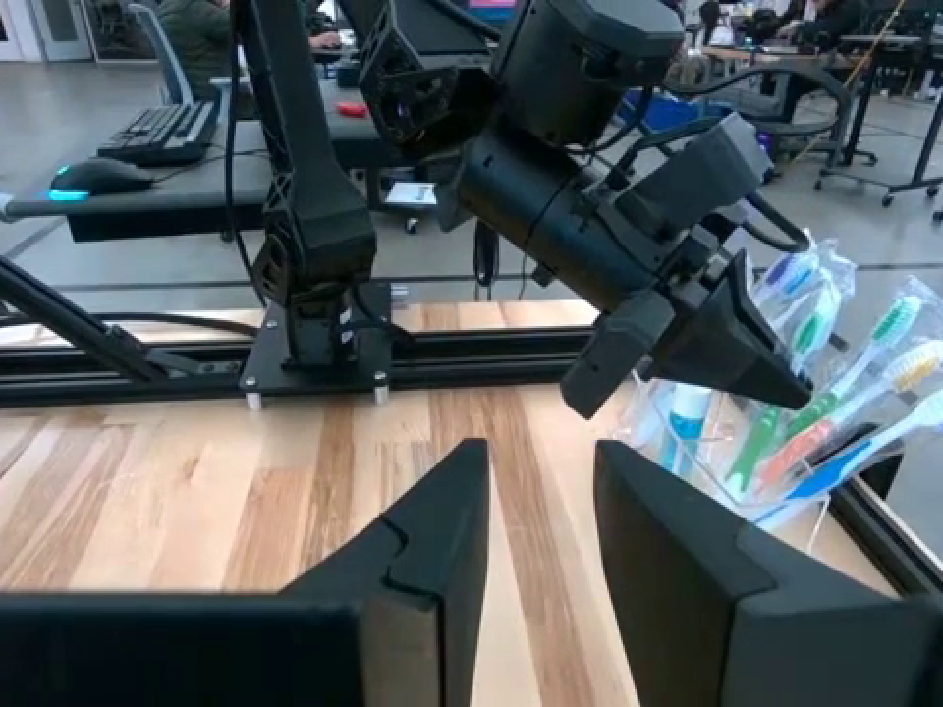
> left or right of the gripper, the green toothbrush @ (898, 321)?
Right, no doubt.
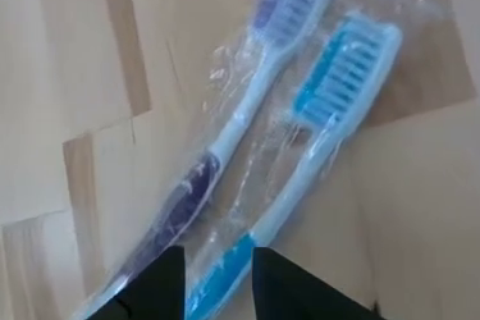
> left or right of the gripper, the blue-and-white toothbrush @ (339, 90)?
Right, no doubt.
